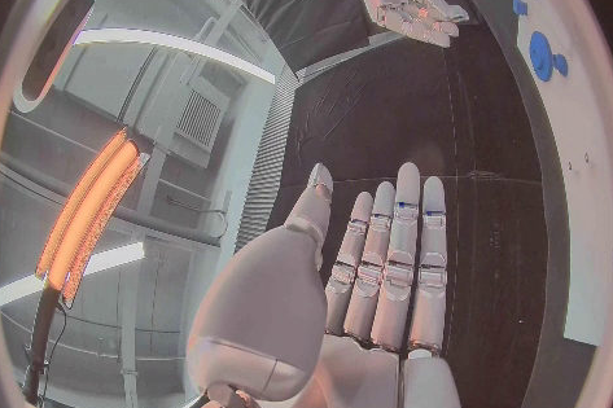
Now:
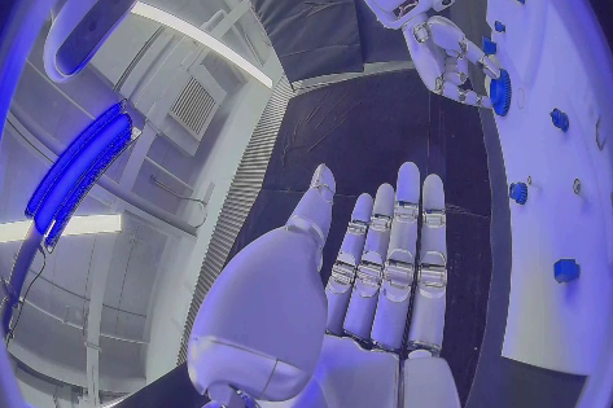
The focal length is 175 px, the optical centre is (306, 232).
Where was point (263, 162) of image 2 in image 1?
[278, 160]
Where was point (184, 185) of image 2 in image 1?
[201, 199]
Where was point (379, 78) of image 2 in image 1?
[387, 49]
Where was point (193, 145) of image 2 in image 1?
[204, 157]
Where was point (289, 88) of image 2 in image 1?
[294, 78]
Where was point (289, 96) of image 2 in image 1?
[295, 86]
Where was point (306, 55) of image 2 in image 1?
[307, 40]
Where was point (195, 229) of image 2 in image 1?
[217, 240]
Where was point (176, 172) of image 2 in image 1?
[192, 188]
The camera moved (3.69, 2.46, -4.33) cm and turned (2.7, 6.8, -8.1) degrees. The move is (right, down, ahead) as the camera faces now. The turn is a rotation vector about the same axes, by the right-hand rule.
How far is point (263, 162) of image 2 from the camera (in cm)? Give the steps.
In image 1: (278, 160)
Lens distortion: too large to triangulate
Depth by eye ≈ 134.2 cm
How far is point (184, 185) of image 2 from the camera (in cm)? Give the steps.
In image 1: (201, 199)
Lens distortion: too large to triangulate
Depth by eye ≈ 203.9 cm
